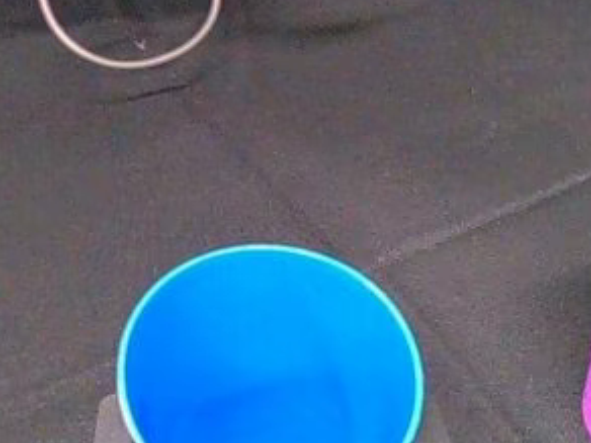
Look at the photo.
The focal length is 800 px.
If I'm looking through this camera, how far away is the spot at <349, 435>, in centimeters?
19.4
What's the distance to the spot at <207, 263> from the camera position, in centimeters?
17.7
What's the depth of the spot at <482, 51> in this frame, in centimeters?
40.8
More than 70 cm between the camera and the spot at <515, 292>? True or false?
false
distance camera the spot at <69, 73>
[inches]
14.9
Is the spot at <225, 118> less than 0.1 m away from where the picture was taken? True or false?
false
